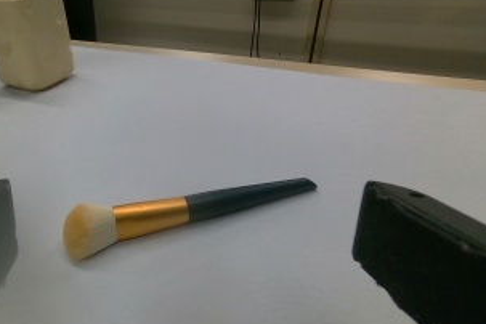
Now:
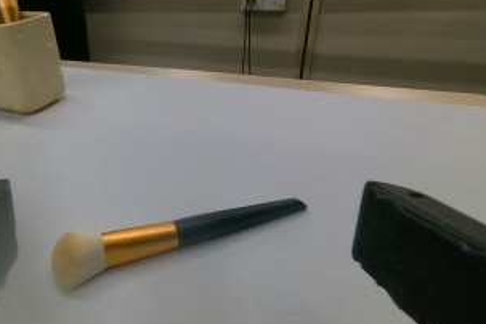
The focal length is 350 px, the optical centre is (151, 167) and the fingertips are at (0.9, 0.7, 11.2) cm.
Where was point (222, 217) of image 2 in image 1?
[232, 194]
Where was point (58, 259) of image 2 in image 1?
[70, 229]
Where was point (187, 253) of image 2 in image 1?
[197, 229]
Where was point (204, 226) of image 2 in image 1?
[214, 203]
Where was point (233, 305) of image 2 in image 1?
[242, 280]
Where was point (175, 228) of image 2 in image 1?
[186, 203]
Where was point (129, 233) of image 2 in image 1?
[140, 207]
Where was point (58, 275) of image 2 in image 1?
[70, 245]
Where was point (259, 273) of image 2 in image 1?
[268, 249]
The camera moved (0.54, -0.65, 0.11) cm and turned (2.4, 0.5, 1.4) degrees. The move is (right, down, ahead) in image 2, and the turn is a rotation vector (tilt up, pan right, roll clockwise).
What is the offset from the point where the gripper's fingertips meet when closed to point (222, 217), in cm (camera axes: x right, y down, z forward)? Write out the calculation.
Match in image 1: (232, 194)
Lens distortion: small
Without the rotation = (232, 194) rotated by (-2.4, -0.5, -1.4) degrees = (230, 207)
Disparity in y = 207 - 217 = -10 px
Pixels from centre = 207 - 167 = 40 px
Depth = (focal length * move down - pixels from centre * move ahead) / disparity = (350 * (-0.65) - 40 * 0.11) / (-10) = (-227.5 - 4.4) / (-10) = -231.9 / (-10) = 23.2 cm
Right of the camera = (x - centre x) * depth / focal length = (222 - 151) * 23.2 / 350 = 4.7 cm
Down from the camera = (y - centre y) * depth / focal length = (217 - 167) * 23.2 / 350 = 3.3 cm
From the fingertips = (right, down, depth) - fingertips = (4.7, 3.3, 23.2) - (0.9, 0.7, 11.2) = (3.8, 2.6, 12.0) cm
Between the fingers? no
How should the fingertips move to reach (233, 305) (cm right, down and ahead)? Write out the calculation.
Match in image 1: (242, 280)
Lens distortion: small, but the shift is too small to rely on once the turn is undone
Depth by eye ~ 18.5 cm
Right of the camera = (x - centre x) * depth / focal length = (233 - 151) * 18.5 / 350 = 4.3 cm
Down from the camera = (y - centre y) * depth / focal length = (305 - 167) * 18.5 / 350 = 7.3 cm
From the fingertips = (right, down, depth) - fingertips = (4.3, 7.3, 18.5) - (0.9, 0.7, 11.2) = (3.4, 6.6, 7.3) cm
Between the fingers? no
